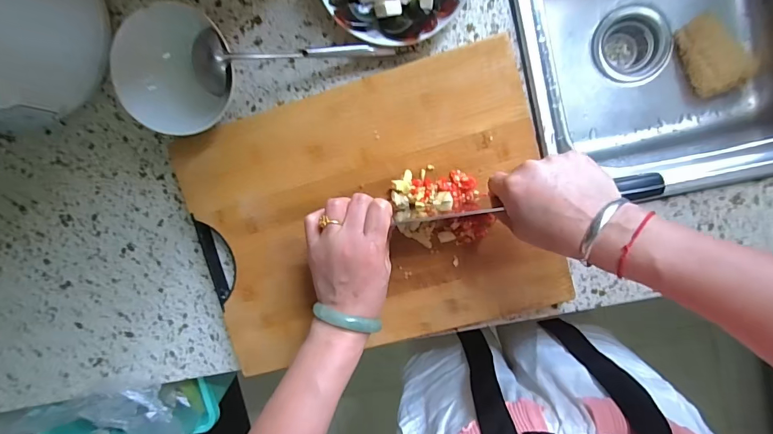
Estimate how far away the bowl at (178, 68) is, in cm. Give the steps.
Edges: (170, 1), (170, 135)
Actual size ≈ 14.6 cm
Apparent size = 135 - 1 = 134 px
Focal length ≈ 410 px
Distance = focal length · actual size / apparent size = 410 · 14.6 / 134 = 44.7 cm
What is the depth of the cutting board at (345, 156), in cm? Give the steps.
Edges: (191, 215), (530, 110)
Actual size ≈ 39.7 cm
Apparent size = √((530 - 191)² + (215 - 110)²) = 355 px
Distance = focal length · actual size / apparent size = 410 · 39.7 / 355 = 45.9 cm
